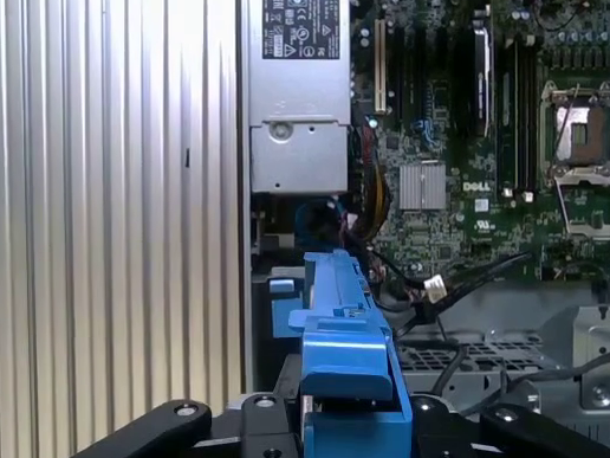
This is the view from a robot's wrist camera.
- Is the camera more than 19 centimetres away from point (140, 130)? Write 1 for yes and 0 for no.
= 1
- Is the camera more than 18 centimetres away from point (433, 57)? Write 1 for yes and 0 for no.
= 1
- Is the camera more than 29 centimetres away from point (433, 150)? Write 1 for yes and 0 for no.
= 1
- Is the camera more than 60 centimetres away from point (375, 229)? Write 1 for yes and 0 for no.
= 0
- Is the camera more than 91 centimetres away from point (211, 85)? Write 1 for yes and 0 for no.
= 0
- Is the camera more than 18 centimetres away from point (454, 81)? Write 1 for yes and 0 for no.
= 1
